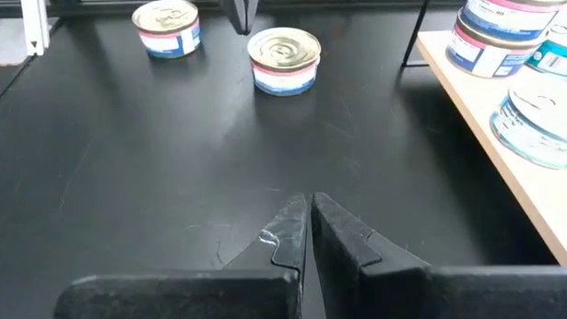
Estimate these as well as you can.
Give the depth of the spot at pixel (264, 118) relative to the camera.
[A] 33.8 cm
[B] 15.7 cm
[A]
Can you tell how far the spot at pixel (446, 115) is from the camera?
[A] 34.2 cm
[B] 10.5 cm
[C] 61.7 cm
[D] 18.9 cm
[A]
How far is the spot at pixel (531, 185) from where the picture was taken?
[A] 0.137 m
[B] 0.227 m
[B]
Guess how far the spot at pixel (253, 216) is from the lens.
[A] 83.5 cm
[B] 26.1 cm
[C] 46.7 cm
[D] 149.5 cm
[B]
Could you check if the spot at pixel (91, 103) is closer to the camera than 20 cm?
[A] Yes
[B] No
[B]
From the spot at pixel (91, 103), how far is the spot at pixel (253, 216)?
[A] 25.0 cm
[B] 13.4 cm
[A]
